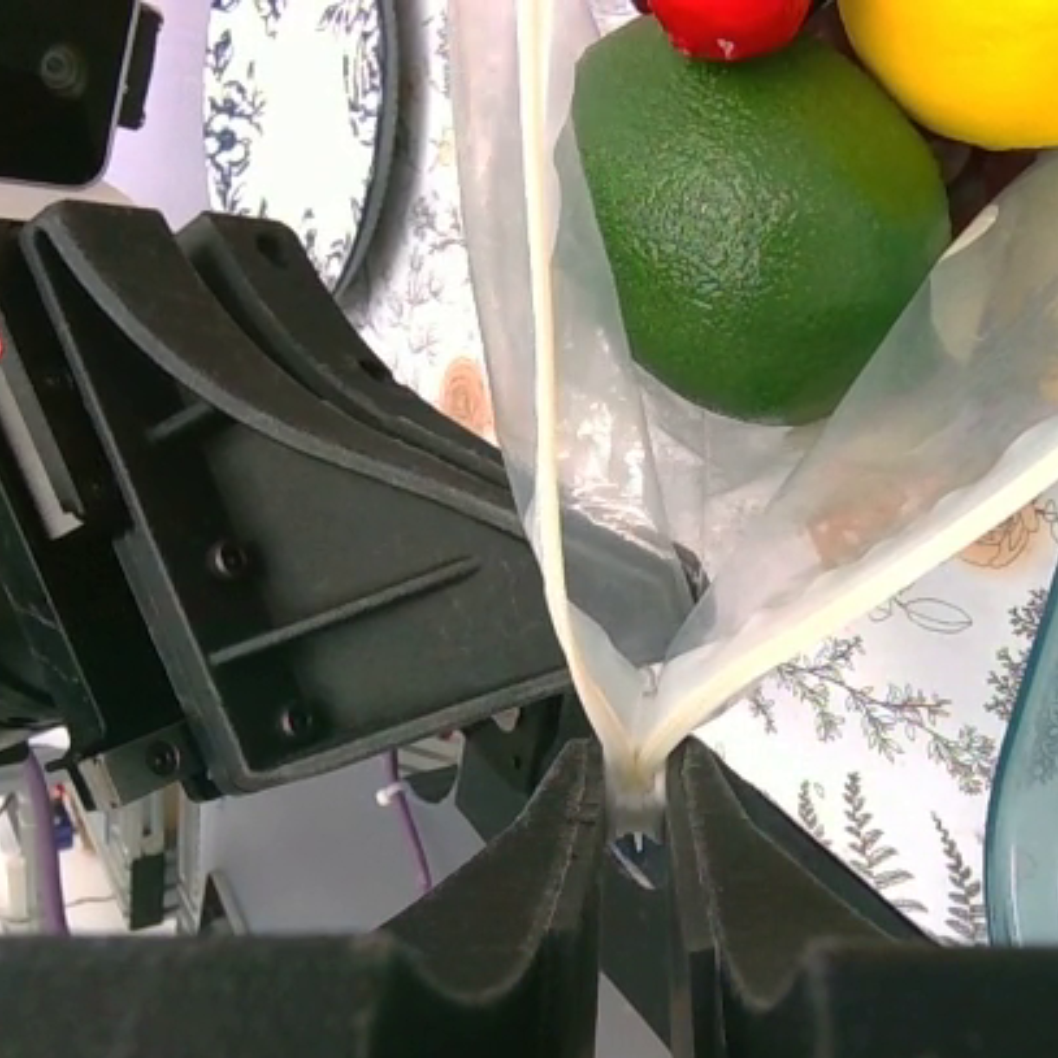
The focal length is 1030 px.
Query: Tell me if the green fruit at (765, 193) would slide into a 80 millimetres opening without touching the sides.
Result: yep
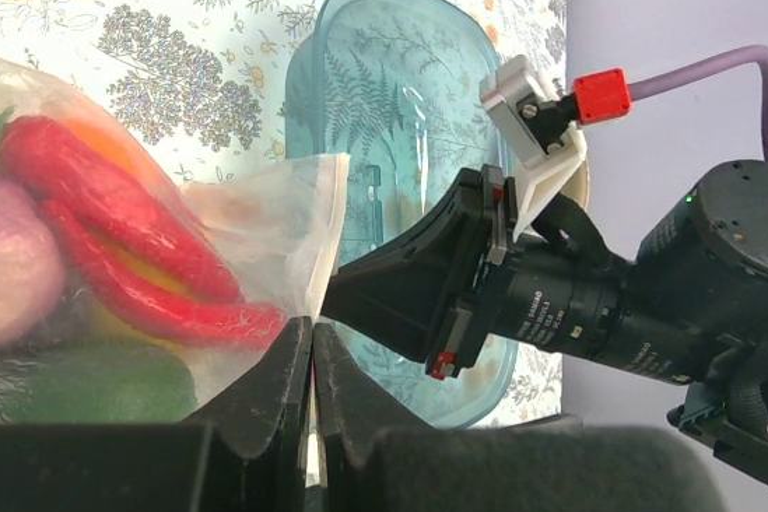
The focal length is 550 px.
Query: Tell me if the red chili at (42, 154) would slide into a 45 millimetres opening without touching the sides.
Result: yep
